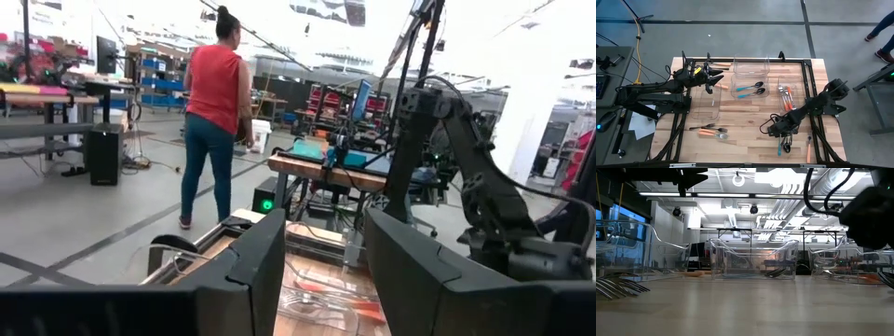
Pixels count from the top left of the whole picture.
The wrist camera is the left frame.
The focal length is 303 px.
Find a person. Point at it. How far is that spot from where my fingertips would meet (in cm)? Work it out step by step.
Where the fingertips would meet: pixel (328, 223), depth: about 11.0 cm
Person: pixel (214, 111), depth: about 219.3 cm
Ahead = object depth - fingertip depth = 219.3 - 11.0 = 208.3 cm
Right of the fingertips: about -63.0 cm
Down from the fingertips: about -44.7 cm
Distance = sqrt(ahead^2 + right^2 + down^2) = sqrt(208.3^2 + (-63.0)^2 + (-44.7)^2) = 222.2 cm
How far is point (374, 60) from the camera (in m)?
5.198
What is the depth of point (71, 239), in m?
2.145
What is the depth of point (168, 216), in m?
2.761
